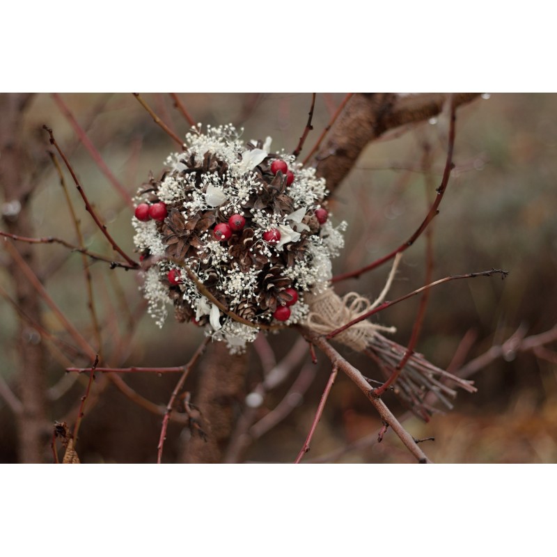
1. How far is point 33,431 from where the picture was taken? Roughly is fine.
76 cm
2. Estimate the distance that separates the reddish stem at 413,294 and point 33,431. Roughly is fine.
46 cm
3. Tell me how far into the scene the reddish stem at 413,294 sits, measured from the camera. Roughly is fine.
51 cm
